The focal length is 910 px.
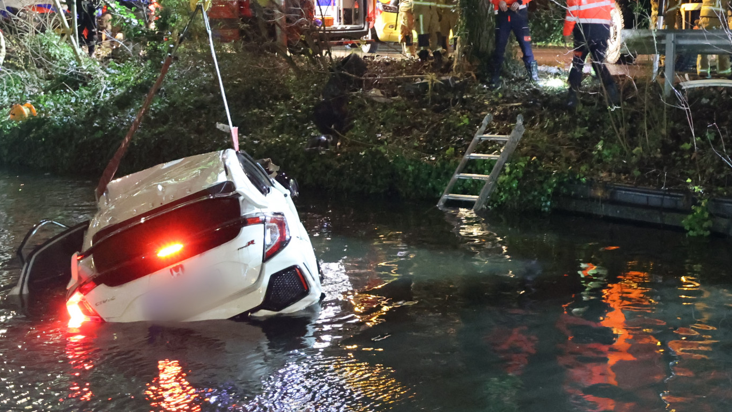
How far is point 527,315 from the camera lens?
24.6 ft

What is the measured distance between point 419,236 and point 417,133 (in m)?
3.35

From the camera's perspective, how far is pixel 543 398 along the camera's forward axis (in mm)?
5674

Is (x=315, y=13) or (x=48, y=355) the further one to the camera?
(x=315, y=13)

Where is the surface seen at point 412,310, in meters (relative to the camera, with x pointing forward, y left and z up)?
(7.71, -0.39, -0.88)

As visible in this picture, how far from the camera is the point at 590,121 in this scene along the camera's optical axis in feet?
40.3

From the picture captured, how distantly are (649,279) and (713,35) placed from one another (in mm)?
3713

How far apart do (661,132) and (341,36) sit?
24.8ft

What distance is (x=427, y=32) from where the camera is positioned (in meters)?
16.8

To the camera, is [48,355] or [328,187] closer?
[48,355]

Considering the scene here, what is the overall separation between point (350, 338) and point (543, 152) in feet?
19.6

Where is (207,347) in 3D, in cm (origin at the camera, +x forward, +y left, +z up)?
(673, 118, -106)

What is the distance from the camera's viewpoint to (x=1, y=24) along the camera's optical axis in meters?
21.6

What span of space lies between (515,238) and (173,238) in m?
5.09

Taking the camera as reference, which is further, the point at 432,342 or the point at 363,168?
the point at 363,168

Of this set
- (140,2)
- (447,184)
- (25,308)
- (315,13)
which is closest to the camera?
(25,308)

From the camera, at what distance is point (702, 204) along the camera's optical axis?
33.9 ft

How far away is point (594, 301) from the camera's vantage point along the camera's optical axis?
25.8ft

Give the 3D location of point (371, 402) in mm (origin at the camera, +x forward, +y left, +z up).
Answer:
(5695, -35, -1230)

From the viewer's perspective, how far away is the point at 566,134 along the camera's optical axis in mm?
12323

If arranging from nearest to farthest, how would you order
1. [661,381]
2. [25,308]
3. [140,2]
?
[661,381] → [25,308] → [140,2]

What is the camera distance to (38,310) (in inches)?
311

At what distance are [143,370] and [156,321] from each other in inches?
21.0
